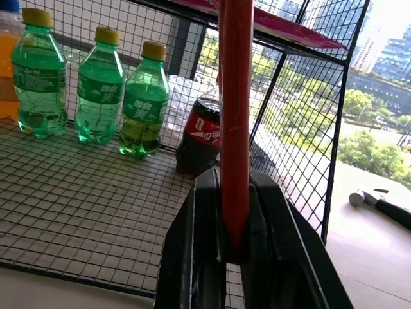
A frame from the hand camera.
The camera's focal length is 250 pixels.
Query: Going by depth from the camera, is the red bottle opener at (236, 122) the nearer one relative to the cola bottle at (198, 137)?
Result: Yes.
Query: What's the camera's distance to pixel (21, 242)? Roughly is fine.
Result: Roughly 20 centimetres from the viewpoint.
Query: From pixel (156, 196), how far is the cola bottle at (198, 137)? Roughly is fine.
Result: 9 centimetres
Query: Which object, pixel (156, 196) or pixel (197, 198), has more distance to the camera?
Result: Pixel (156, 196) is the more distant one.
Query: Please report the distance between the lens and pixel (59, 117). Roughly is fine.
Result: 33 centimetres from the camera.
Query: For this image, determine the depth of pixel (109, 69). Roughly is fine.
Result: About 32 centimetres from the camera.
